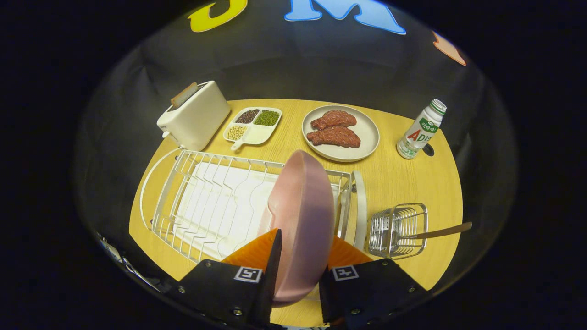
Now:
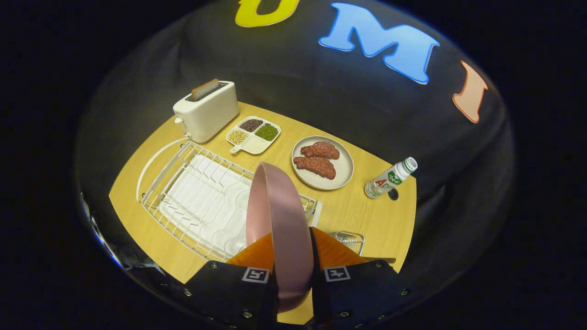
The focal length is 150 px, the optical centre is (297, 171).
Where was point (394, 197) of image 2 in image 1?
[430, 153]
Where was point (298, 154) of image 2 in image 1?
[309, 129]
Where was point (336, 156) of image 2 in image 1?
[353, 122]
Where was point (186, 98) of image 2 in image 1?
[168, 110]
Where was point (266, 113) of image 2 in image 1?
[260, 102]
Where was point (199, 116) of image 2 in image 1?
[186, 123]
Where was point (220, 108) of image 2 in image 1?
[208, 110]
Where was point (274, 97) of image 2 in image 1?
[261, 83]
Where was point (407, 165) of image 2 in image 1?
[437, 107]
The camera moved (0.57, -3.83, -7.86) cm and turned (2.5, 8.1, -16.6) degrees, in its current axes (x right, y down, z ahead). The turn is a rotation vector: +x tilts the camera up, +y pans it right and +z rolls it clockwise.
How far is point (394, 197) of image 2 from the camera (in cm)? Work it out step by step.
In image 1: (430, 153)
Lens distortion: too large to triangulate
Depth ≈ 43.7 cm
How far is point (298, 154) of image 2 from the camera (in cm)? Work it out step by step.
In image 1: (309, 129)
Lens distortion: too large to triangulate
Depth ≈ 45.2 cm
